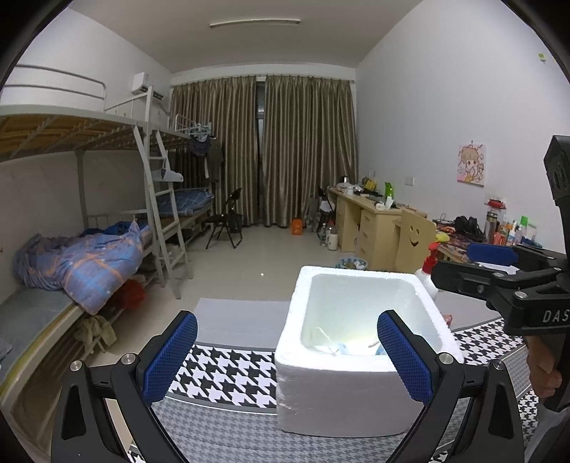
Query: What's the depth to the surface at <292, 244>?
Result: 3025 mm
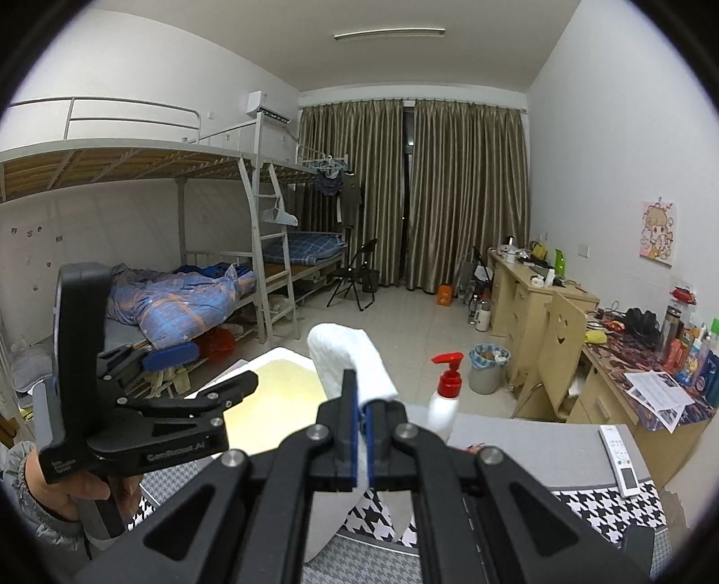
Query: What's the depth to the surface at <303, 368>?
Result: 325 mm
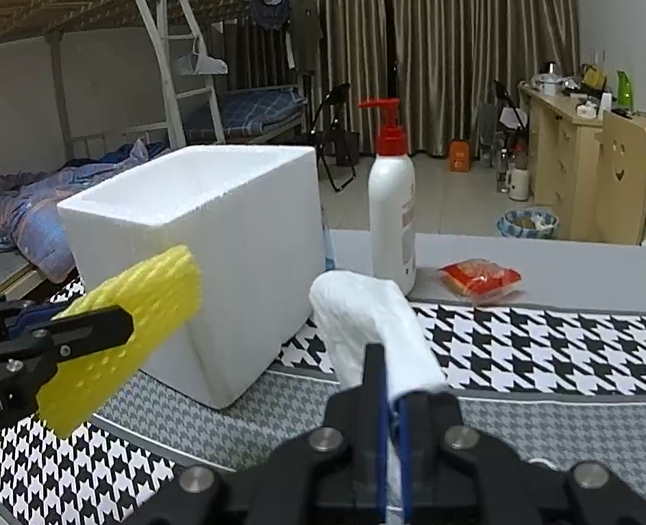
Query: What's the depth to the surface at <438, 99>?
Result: 3432 mm
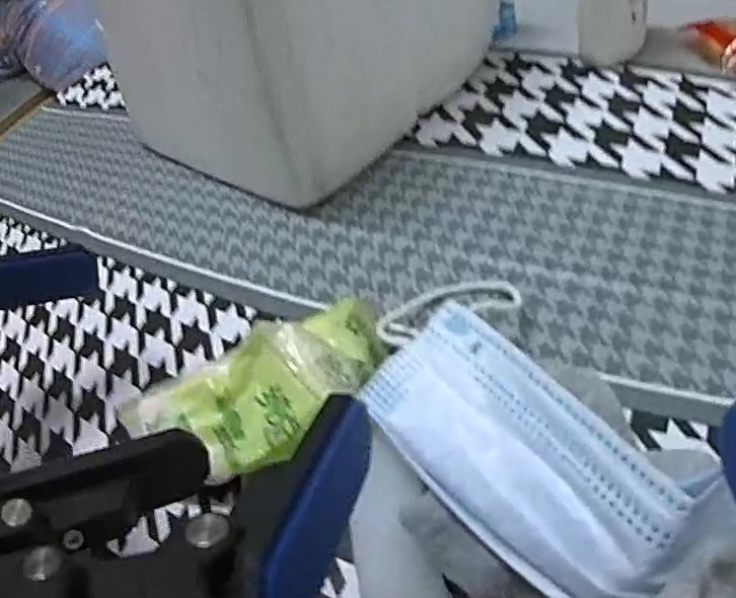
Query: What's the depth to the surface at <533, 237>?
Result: 242 mm
